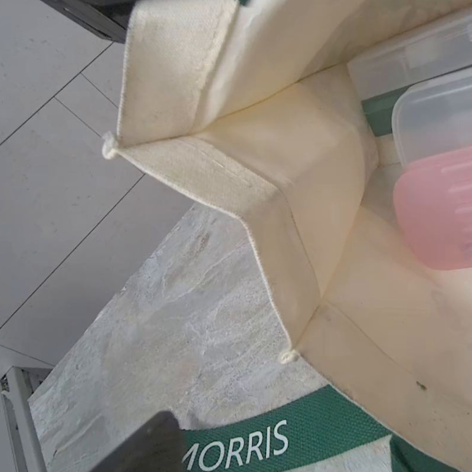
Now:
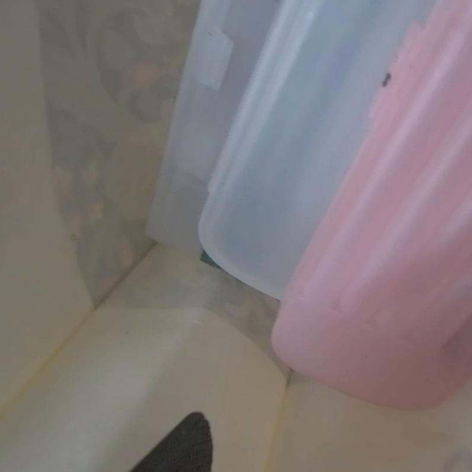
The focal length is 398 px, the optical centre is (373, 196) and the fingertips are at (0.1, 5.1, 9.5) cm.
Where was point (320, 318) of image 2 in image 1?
[435, 187]
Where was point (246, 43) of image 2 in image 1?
out of view
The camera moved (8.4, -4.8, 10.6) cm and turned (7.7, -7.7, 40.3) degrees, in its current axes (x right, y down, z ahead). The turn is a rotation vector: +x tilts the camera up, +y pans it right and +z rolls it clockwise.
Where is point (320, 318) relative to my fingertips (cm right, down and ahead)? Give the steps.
Match in image 1: (435, 187)
Lens distortion: small
Without the rotation = (435, 187) rotated by (-7.7, 7.7, -40.3) degrees = (484, 179)
Parallax in x = 484 − 320 = 164 px
Pixels from centre = 484 − 373 = 111 px
Depth = (focal length × move right − pixels from centre × move ahead) ÷ parallax = (398 × 8.4 − 111 × 10.6) ÷ 164 = (3343.2 − 1176.6) ÷ 164 = 2166.6 ÷ 164 = 13.2 cm
Right of the camera ≈ -1.8 cm
Down from the camera ≈ 3.8 cm
Offset = (right, down, depth) − fingertips = (-1.8, 3.8, 13.2) − (0.1, 5.1, 9.5) = (-1.9, -1.3, 3.7) cm
Would closing now pinch that exact spot? no
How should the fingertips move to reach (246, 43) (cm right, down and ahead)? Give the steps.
Match in image 1: out of view, so can't triangulate
Estimated depth ≈ 13.4 cm
Right of the camera ≈ -4.3 cm
Down from the camera ≈ -4.8 cm
Offset = (right, down, depth) − fingertips = (-4.3, -4.8, 13.4) − (0.1, 5.1, 9.5) = (-4.4, -9.9, 3.9) cm
Would closing now pinch that exact spot? no
